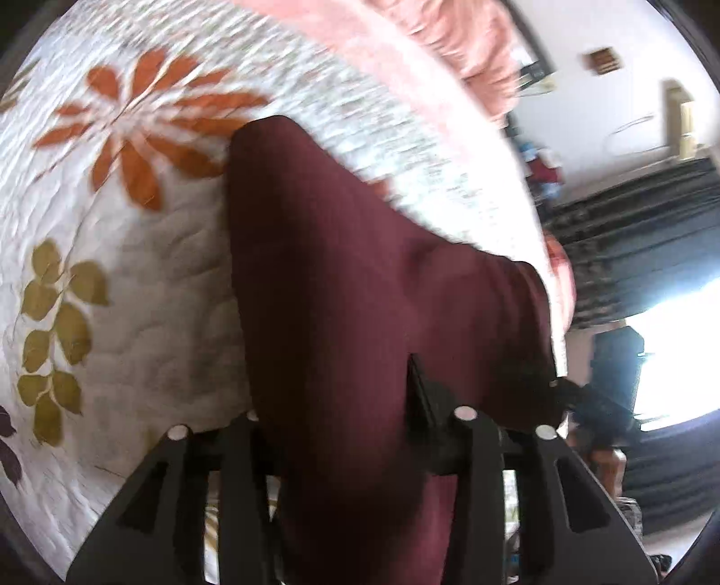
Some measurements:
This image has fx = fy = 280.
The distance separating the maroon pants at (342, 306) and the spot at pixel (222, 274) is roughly 0.07 m.
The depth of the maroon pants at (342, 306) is 0.09 m.
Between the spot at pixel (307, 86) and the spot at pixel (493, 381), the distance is 0.28 m.
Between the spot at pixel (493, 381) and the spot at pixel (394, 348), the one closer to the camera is the spot at pixel (394, 348).
